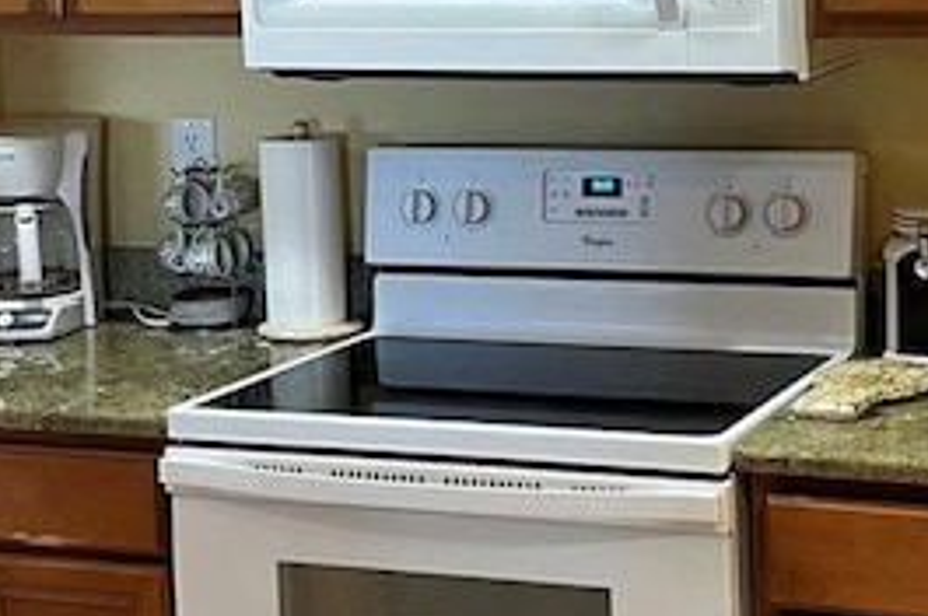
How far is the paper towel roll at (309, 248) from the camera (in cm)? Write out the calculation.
Opposite edges: (302, 126), (307, 343)
Physical size ≈ 32.2 cm
Size in the image = sqrt((307 - 302)^2 + (343 - 126)^2) = 217 px
Focal length ≈ 2170 px
Distance from the camera = focal length * physical size / size in the image = 2170 * 32.2 / 217 = 322.0 cm
